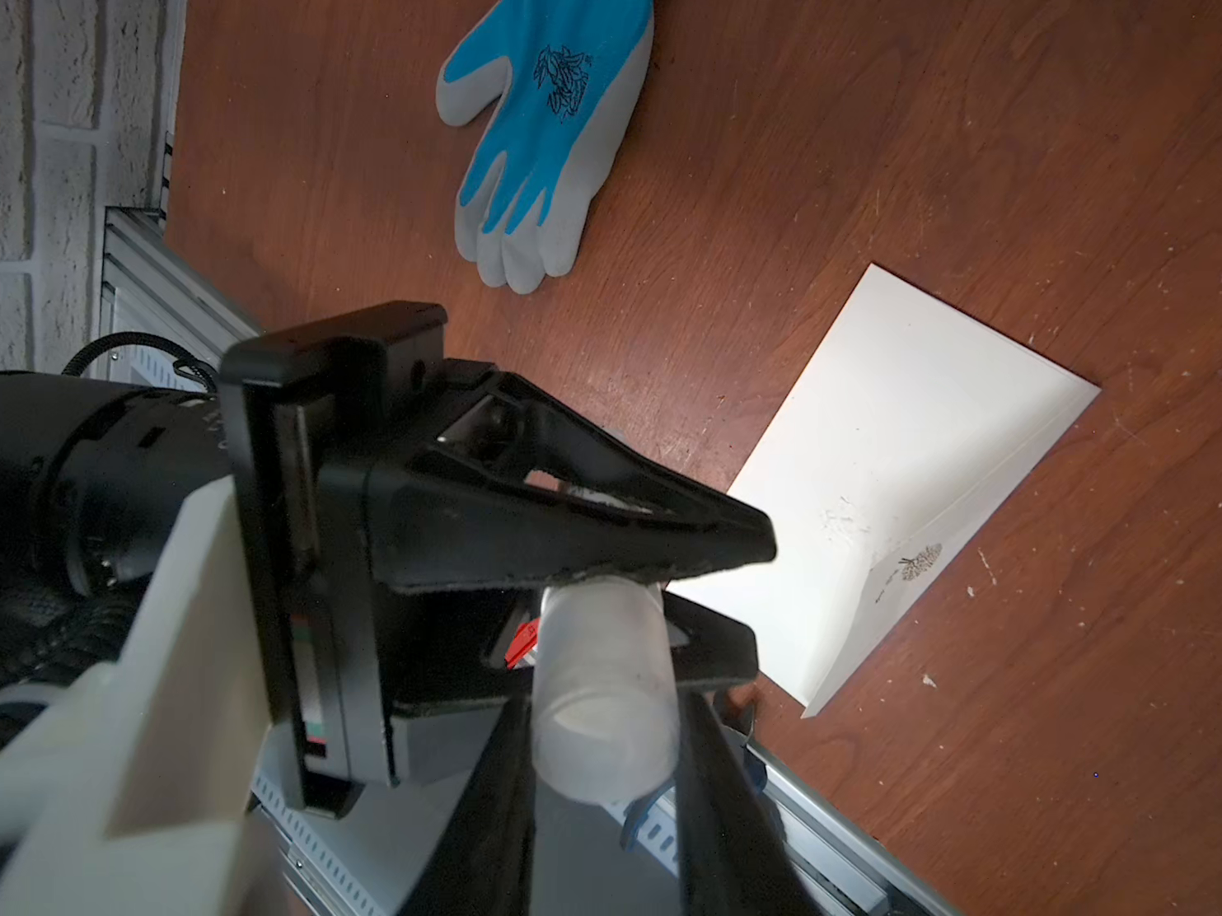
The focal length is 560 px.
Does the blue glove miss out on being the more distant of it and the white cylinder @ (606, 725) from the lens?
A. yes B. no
B.

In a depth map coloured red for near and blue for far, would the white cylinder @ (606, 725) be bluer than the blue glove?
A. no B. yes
A.

